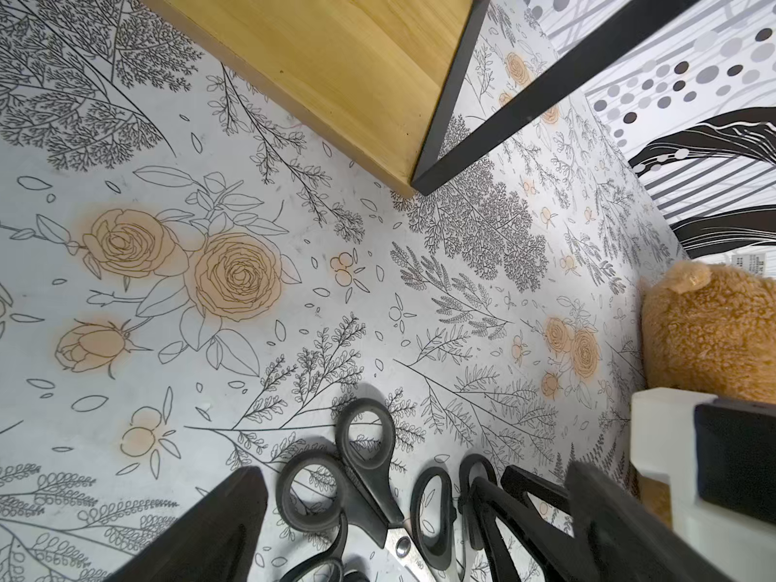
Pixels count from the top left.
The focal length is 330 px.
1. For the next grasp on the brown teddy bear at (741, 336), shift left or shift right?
right
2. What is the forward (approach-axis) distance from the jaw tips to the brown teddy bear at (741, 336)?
6.4 in
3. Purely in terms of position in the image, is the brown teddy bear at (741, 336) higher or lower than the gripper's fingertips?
higher
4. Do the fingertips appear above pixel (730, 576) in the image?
yes
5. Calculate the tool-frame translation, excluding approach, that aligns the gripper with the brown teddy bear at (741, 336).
right 10.8 in; down 2.5 in
